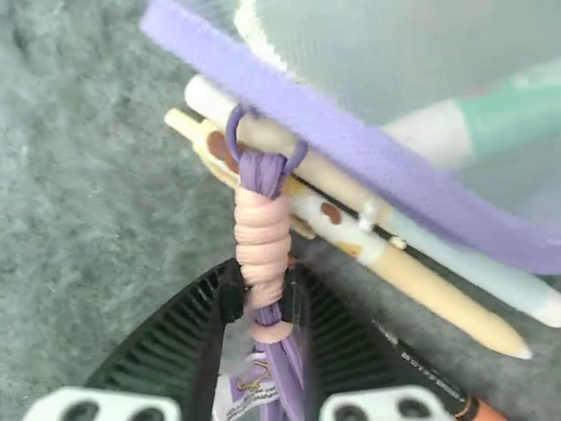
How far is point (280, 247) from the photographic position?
0.386ft

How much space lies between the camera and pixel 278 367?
12.8 centimetres

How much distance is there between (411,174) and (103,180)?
9.9 centimetres

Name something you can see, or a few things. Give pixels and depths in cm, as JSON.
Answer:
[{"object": "white pen", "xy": [290, 145], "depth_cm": 11.7}]

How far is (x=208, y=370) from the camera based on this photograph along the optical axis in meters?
0.091

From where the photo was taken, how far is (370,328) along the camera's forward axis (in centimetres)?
9.7

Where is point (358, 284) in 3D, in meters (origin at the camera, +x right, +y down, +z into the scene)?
(0.024, 0.026, 0.139)

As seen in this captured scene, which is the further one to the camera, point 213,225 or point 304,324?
point 213,225

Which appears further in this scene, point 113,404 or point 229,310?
point 229,310

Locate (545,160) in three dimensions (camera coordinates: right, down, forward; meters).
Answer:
(0.077, -0.015, 0.119)

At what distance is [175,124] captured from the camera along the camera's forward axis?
0.120 m

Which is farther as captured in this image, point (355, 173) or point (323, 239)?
point (323, 239)

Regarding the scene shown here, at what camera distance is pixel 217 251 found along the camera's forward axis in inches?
5.43

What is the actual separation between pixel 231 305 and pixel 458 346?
0.287 feet

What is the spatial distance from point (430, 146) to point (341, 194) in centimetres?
2.9

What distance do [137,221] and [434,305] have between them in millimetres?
104

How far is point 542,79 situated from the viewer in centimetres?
11.4

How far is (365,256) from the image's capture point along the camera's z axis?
12.6 centimetres
